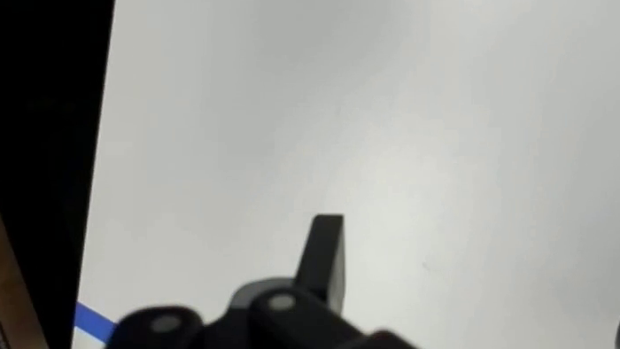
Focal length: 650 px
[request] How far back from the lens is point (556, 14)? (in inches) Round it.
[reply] Roughly 13 inches
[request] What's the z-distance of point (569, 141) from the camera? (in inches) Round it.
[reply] Roughly 13 inches
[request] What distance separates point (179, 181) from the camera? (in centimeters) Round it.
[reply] Roughly 47 centimeters
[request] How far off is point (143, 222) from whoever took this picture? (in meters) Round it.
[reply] Roughly 0.50 meters
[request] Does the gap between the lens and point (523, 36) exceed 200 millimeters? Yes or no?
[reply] Yes
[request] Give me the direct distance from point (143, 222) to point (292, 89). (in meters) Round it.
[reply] Roughly 0.17 meters
